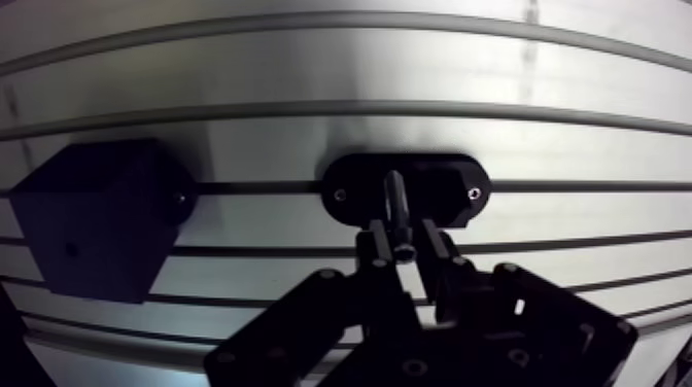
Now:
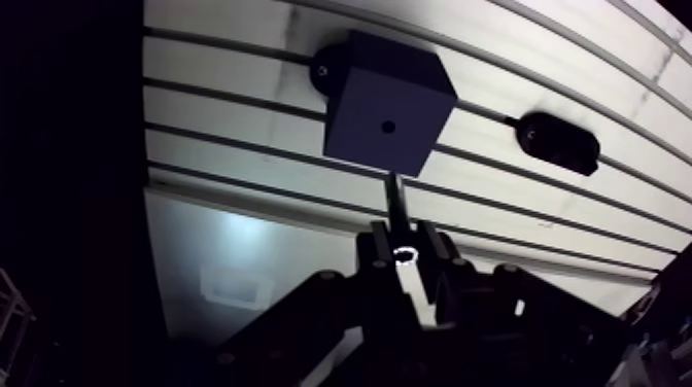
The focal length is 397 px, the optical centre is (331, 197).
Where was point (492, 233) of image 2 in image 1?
hidden
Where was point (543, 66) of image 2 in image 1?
[301, 86]
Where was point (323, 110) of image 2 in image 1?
hidden
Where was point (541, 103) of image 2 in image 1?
[336, 141]
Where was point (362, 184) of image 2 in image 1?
[184, 313]
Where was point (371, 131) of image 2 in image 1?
[63, 258]
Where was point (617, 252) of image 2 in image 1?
[622, 302]
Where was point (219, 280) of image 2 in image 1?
out of view
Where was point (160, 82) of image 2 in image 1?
out of view
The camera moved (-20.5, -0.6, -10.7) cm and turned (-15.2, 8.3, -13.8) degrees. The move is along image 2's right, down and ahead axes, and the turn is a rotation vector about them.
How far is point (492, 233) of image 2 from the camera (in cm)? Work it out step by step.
Match in image 1: hidden, so can't triangulate
Depth ≈ 43.9 cm
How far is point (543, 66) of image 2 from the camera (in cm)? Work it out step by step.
Match in image 1: (301, 86)
Lens distortion: too large to triangulate
Depth ≈ 29.1 cm
